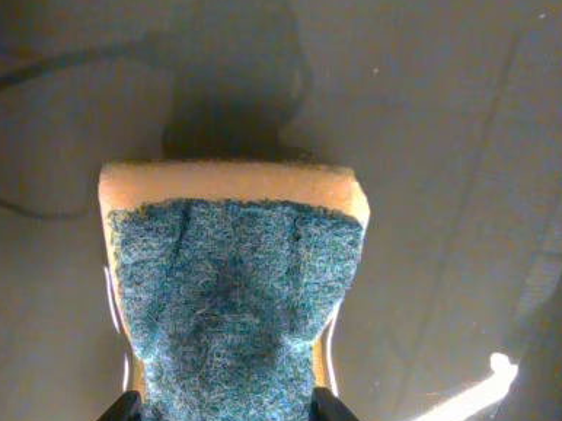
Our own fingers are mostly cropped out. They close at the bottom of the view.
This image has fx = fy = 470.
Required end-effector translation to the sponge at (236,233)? Right 0.2 centimeters, up 3.5 centimeters and forward 1.1 centimeters.
